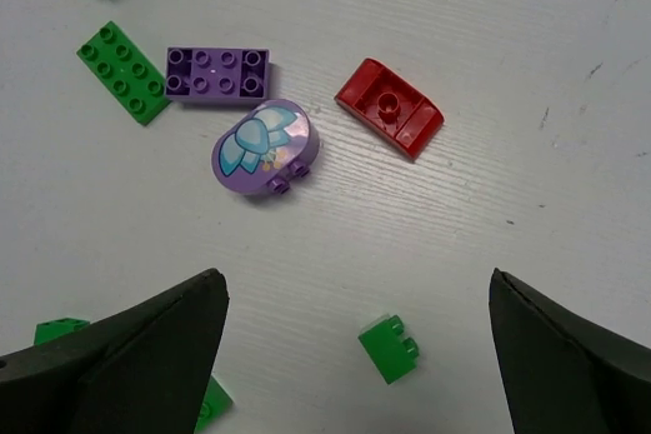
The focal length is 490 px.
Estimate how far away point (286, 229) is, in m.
0.310
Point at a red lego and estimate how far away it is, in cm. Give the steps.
Position in the image: (375, 95)
Endpoints: (351, 77), (430, 137)
Size in pixels = √((430 - 351)² + (137 - 77)²) = 99 px
Physical size ≈ 6.0 cm
Depth = focal length × physical size / size in pixels = 490 × 6.0 / 99 = 29.7 cm
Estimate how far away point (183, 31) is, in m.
0.320
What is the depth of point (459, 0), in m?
0.312
